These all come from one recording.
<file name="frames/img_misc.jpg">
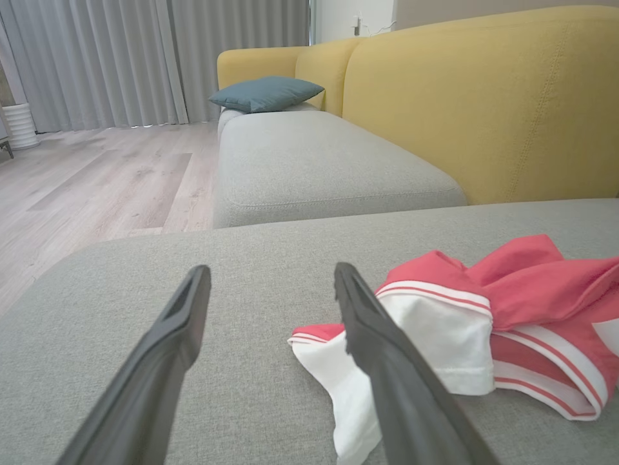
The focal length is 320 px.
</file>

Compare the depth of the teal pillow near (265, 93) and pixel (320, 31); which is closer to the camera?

teal pillow near (265, 93)

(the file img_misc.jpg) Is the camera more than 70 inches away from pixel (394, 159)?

No

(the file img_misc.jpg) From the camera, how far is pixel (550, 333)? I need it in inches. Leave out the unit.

8.9

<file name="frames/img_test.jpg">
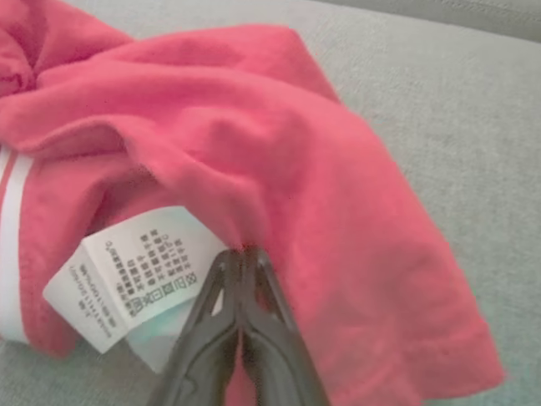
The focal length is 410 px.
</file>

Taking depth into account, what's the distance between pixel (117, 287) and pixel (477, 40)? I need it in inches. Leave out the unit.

12.7

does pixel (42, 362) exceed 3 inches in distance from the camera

Yes

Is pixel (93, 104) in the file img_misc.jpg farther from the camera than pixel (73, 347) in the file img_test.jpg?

Yes

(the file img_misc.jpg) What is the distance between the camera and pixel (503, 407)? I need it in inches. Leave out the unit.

8.9

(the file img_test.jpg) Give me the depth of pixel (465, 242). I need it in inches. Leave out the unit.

7.0

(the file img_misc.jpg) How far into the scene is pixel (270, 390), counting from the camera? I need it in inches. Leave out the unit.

9.0

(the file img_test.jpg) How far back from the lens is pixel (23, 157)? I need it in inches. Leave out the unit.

5.2

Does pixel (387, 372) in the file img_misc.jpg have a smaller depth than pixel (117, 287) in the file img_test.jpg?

Yes

